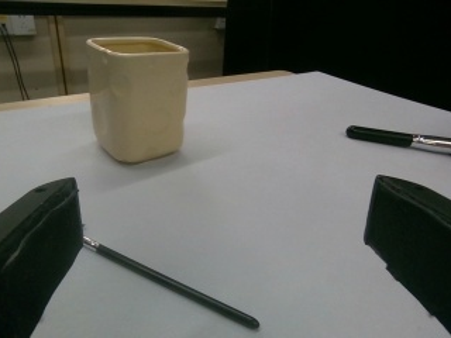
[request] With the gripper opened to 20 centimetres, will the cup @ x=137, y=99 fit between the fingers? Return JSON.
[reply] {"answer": true}
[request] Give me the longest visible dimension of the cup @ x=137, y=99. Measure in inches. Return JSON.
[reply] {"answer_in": 5.4}
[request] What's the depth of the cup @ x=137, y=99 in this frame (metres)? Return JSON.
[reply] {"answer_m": 0.272}
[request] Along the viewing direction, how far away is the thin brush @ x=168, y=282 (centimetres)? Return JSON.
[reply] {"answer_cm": 19.4}
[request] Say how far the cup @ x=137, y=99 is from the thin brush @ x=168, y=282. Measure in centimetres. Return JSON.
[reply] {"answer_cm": 15.9}
